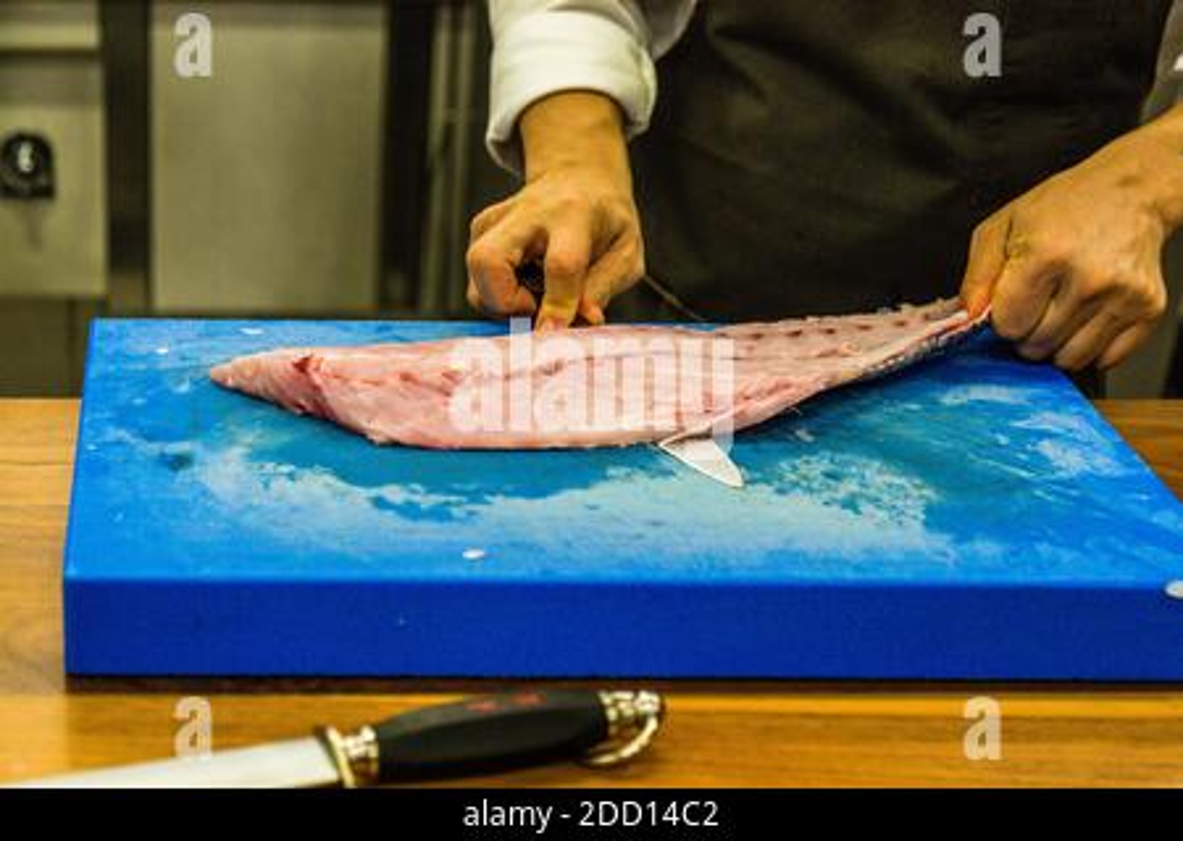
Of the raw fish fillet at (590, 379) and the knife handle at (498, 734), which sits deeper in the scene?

The raw fish fillet.

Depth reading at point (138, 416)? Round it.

1.3 m.

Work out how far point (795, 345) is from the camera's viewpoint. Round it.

1.4 m.

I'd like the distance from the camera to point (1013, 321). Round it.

1.5 m.

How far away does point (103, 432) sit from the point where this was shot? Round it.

1.3 m.

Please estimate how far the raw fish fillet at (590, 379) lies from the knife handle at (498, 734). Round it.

0.3 m.

